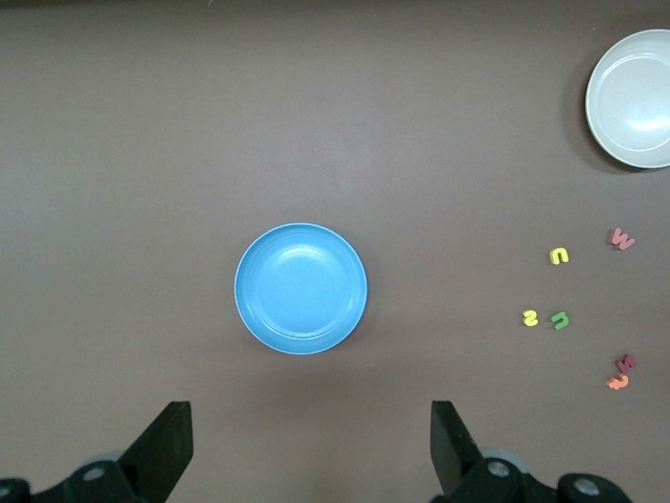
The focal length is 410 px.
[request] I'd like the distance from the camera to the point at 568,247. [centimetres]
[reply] 62 cm.
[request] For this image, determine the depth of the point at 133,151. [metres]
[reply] 0.61 m.
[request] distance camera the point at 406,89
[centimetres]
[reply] 61 cm.
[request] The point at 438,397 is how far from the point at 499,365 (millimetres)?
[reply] 110 mm.
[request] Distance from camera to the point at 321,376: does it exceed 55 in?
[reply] No.
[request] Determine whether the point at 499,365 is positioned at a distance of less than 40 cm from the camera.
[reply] No.
